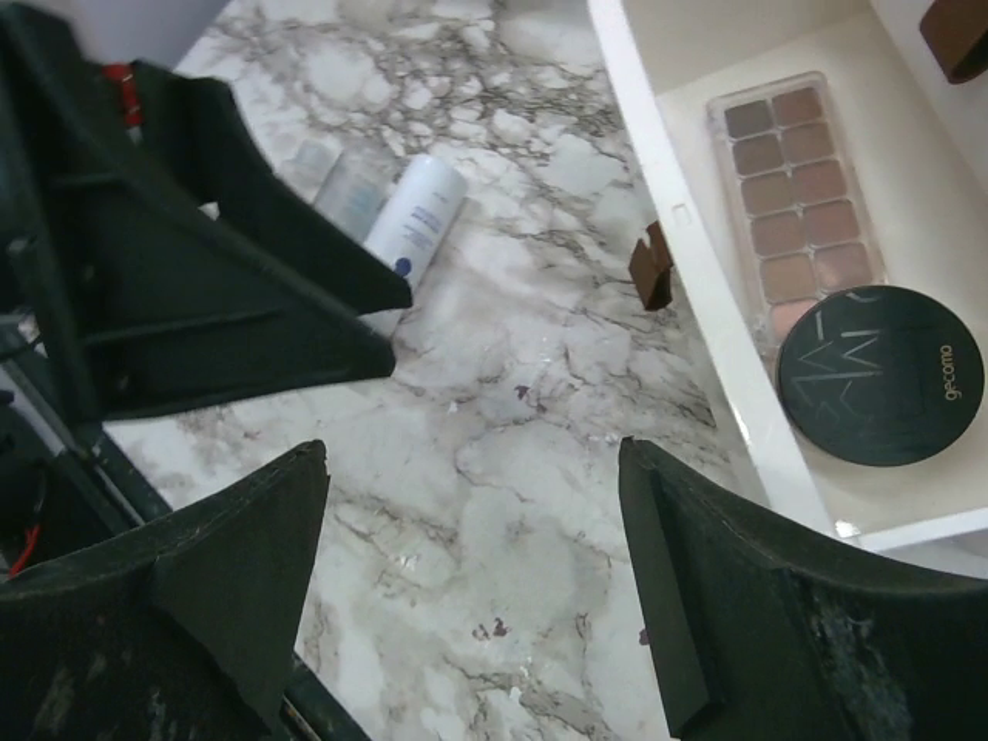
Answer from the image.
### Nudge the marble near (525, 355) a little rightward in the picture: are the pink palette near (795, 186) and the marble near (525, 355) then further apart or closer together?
closer together

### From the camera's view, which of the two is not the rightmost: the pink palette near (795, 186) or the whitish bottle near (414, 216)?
the whitish bottle

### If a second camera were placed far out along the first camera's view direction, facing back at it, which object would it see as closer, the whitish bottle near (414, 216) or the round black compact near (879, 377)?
the whitish bottle

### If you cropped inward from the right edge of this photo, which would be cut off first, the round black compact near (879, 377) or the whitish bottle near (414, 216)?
the round black compact

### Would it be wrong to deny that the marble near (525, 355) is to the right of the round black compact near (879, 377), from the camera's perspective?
no

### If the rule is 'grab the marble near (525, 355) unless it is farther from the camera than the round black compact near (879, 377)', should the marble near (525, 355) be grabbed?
no

